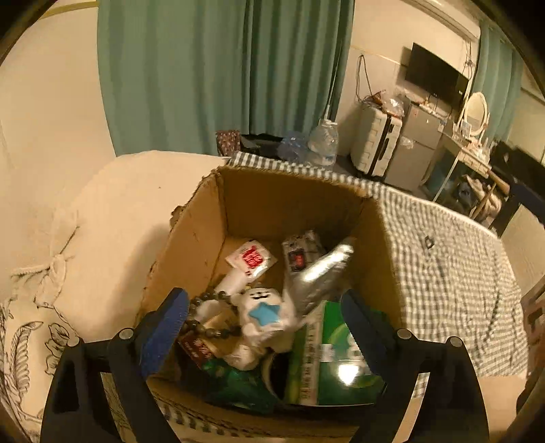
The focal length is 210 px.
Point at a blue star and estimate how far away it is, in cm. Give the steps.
Location: (265, 312)
Edge pixels: (248, 312), (278, 316)
Size in pixels = √((278 − 248)² + (316 − 312)²) = 30 px
True size ≈ 2.7 cm
Depth = focal length × true size / size in pixels = 210 × 2.7 / 30 = 18.9 cm
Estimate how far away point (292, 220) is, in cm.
30.7
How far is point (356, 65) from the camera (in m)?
1.277
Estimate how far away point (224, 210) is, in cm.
31.0
